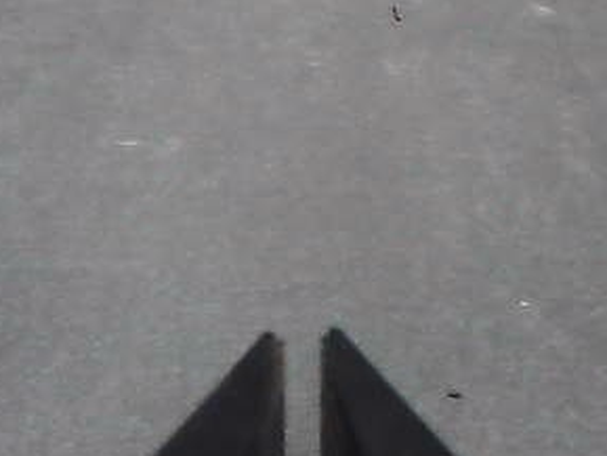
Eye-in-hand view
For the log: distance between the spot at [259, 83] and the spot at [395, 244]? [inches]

4.6

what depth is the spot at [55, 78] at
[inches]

15.8

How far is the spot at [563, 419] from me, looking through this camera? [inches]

10.6

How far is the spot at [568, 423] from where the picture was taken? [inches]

10.6

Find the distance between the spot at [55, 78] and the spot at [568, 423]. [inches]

9.9

